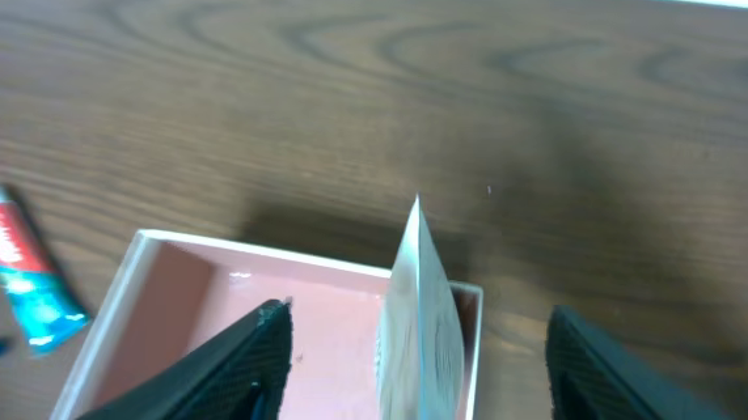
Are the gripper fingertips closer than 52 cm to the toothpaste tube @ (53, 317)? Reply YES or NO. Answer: YES
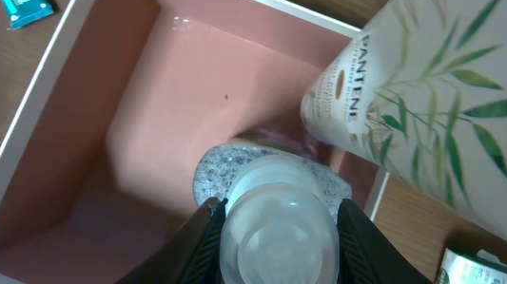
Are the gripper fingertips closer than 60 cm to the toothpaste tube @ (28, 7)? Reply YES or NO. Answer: YES
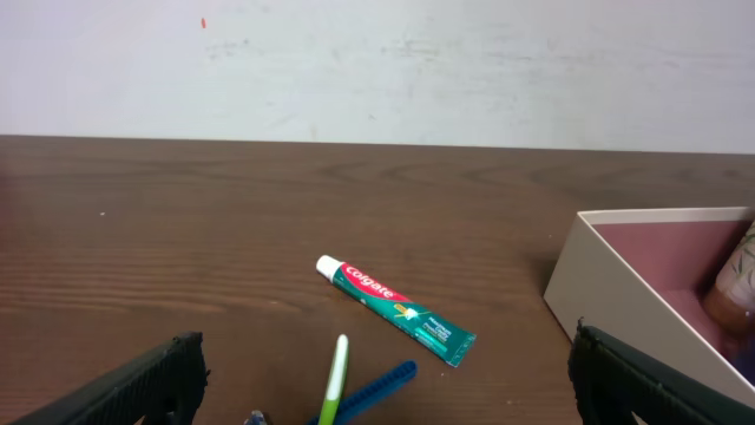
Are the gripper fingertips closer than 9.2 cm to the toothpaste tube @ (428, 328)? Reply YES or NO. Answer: NO
